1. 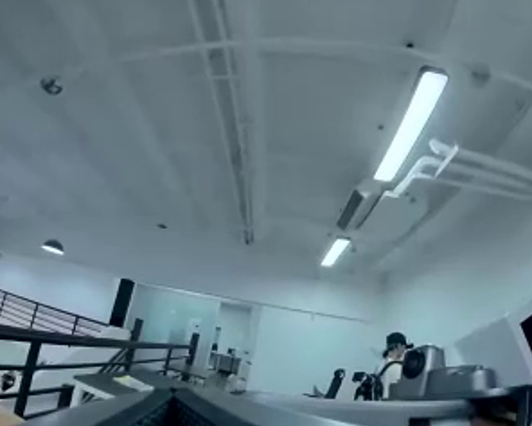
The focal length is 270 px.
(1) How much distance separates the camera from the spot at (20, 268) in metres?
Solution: 4.84 meters.
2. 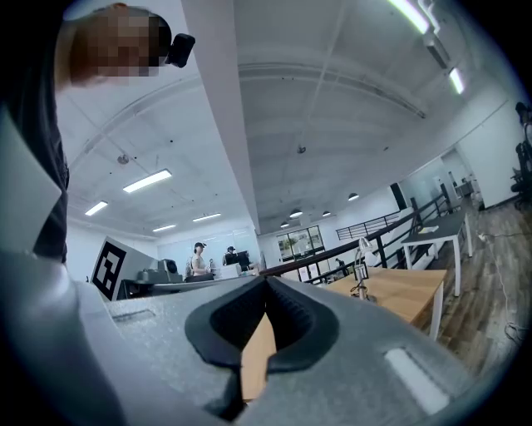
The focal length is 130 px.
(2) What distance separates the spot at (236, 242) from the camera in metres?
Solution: 5.39 meters.
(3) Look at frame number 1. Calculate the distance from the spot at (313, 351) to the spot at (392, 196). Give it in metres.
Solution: 3.44 meters.
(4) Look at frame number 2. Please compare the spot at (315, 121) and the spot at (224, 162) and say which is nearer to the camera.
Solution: The spot at (315, 121).
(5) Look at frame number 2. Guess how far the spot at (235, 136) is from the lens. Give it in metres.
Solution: 0.93 meters.
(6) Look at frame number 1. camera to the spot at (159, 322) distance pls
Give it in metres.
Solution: 5.04 meters.
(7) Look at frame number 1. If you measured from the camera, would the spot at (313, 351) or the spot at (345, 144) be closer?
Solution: The spot at (345, 144).
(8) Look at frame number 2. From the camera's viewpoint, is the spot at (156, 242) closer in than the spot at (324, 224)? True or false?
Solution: True.
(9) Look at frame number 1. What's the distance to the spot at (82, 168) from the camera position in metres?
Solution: 3.99 meters.
